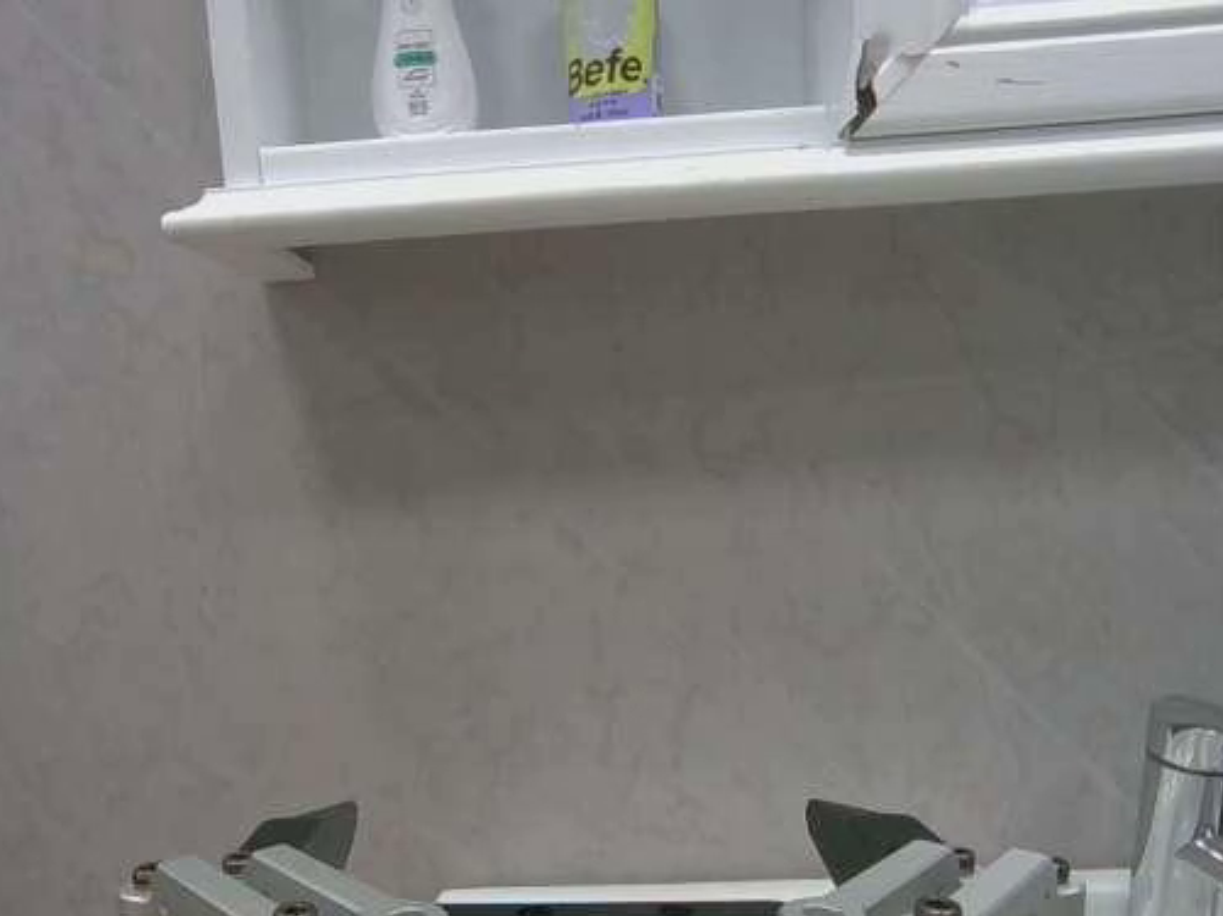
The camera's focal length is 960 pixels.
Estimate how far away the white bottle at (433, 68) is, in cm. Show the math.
Physical size ≈ 3.1 cm
Opposite edges: (374, 68), (472, 68)
Size in the image = 472 − 374 = 98 px
Distance = focal length × physical size / size in the image = 960 × 3.1 / 98 = 30.4 cm
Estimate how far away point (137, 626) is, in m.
0.40
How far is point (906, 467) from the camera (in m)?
0.37
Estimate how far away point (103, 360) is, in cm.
38.2
